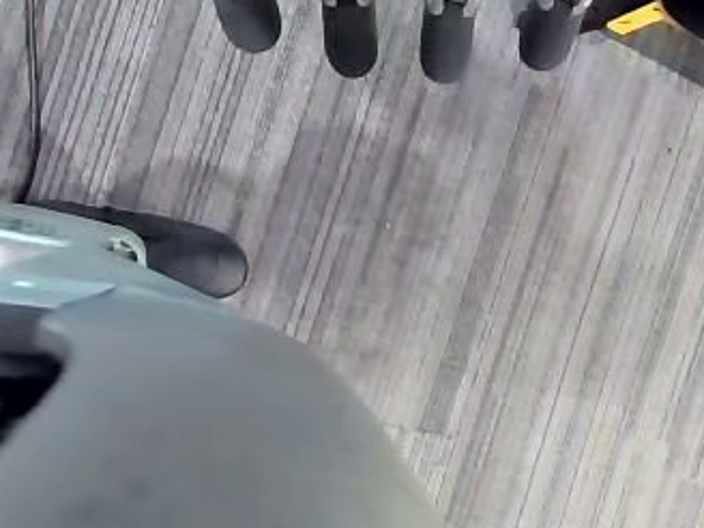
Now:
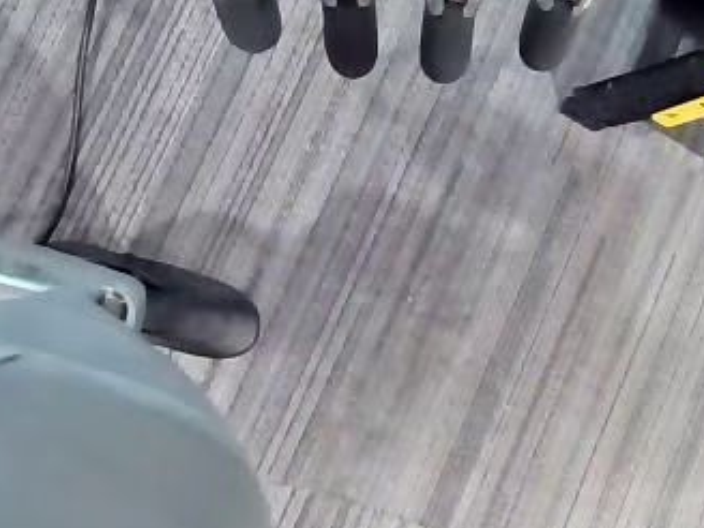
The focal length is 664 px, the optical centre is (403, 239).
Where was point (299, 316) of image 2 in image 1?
[283, 252]
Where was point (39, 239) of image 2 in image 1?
[17, 200]
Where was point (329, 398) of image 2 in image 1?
[321, 326]
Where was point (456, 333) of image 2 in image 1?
[435, 254]
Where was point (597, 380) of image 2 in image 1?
[570, 283]
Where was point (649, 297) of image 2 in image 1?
[612, 200]
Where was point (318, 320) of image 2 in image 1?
[302, 254]
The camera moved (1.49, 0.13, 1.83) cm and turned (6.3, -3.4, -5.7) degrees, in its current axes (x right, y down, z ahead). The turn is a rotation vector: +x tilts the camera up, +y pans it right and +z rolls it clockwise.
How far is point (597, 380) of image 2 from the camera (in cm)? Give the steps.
Same point in image 1: (570, 283)
Lens distortion: small
Without the rotation = (570, 283) rotated by (-6.3, 3.4, 5.7) degrees = (606, 377)
Shift in x = 606 − 597 = 9 px, too small to triangulate
Depth by eye ≈ 70.9 cm
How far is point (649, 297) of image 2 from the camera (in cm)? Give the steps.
Same point in image 1: (612, 200)
Lens distortion: small
Without the rotation = (612, 200) rotated by (-6.3, 3.4, 5.7) degrees = (656, 296)
Shift in x = 656 − 649 = 7 px, too small to triangulate
Depth by eye ≈ 72.2 cm
